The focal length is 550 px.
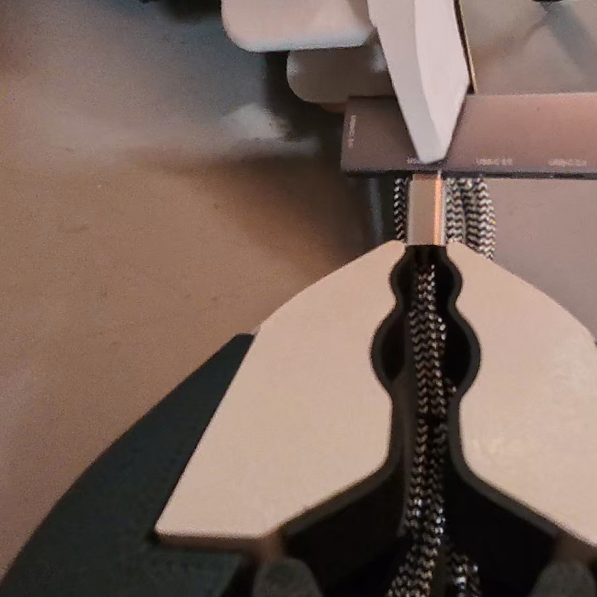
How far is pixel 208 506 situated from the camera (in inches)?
2.87

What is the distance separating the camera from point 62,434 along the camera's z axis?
156 millimetres

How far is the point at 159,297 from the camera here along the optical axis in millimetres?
169

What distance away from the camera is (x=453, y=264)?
11.2cm

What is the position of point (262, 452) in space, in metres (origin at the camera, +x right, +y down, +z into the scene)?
(-0.004, 0.020, 0.079)

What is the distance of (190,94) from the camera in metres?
0.192

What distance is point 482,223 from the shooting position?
15.4 centimetres

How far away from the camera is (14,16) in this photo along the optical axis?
20.1cm

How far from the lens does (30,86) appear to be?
0.629ft

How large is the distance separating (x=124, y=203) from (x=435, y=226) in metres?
0.094

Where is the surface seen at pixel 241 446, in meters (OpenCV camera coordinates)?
(-0.007, 0.020, 0.080)

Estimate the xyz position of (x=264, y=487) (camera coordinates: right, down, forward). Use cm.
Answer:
(-0.3, 2.4, 7.4)

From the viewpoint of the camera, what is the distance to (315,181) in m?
0.181
